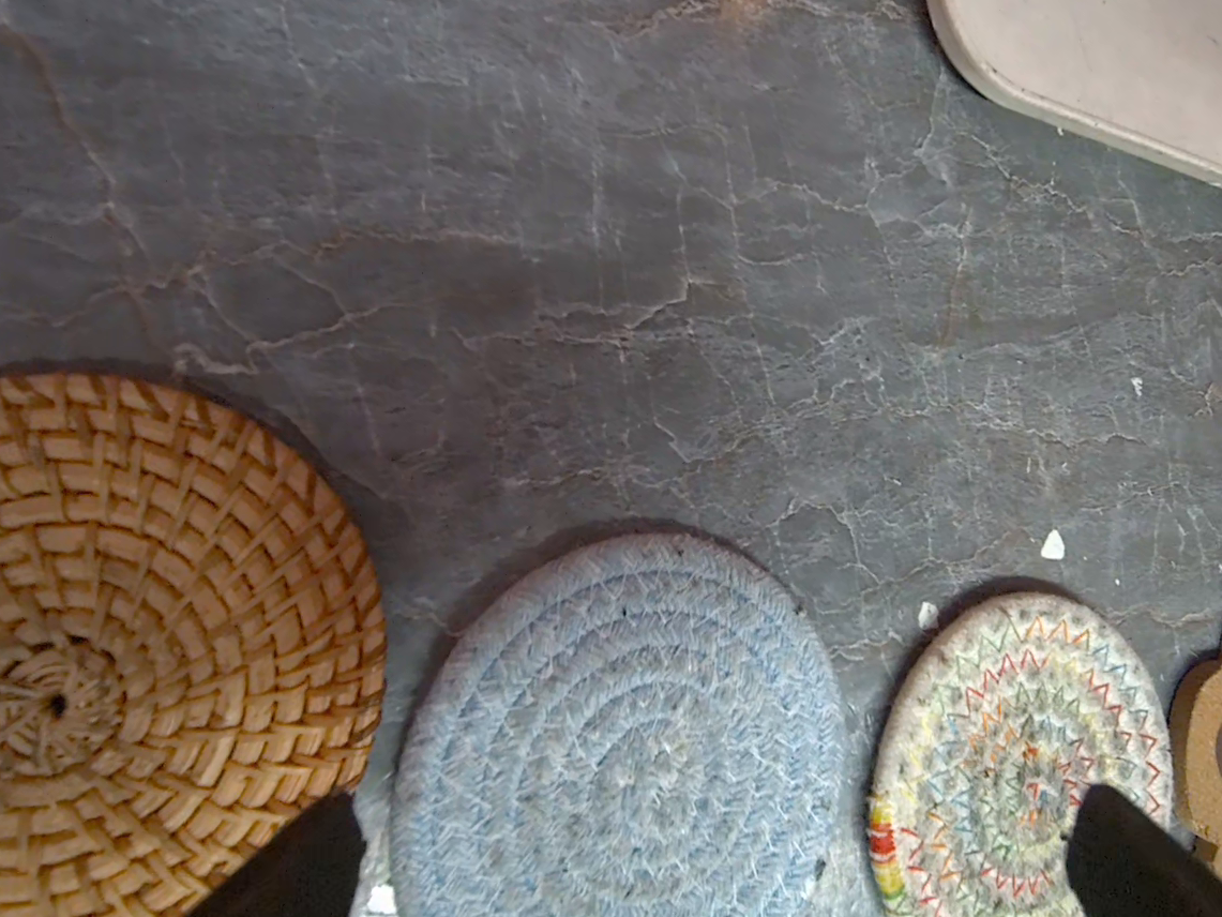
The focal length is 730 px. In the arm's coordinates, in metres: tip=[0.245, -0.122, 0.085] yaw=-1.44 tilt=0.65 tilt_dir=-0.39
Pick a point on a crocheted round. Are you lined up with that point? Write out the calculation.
Crocheted round: pixel (619, 756)
Going straight down, the gripper lands at: (593, 691)
Offset right in the image ≈ 0.006 m
Offset up in the image ≈ -0.014 m
Image right, in the arm's axes = (cos(yaw), sin(yaw)) = (cos(-1.44), sin(-1.44)) = (0.130, -0.991)
Image up, in the arm's axes = (-sin(yaw), cos(yaw)) = (0.991, 0.130)
Move = offset right × image right + offset up × image up = 0.006 × (0.130, -0.991) + (-0.014) × (0.991, 0.130) = (-0.013, -0.008) m
Target = tip + move = (0.245, -0.122) + (-0.013, -0.008) = (0.232, -0.130) m
Distance to move = √((-0.013)² + (-0.008)²) = 0.015 m
Lined up (within 0.02 m)? 0.015 < 0.02, so yes
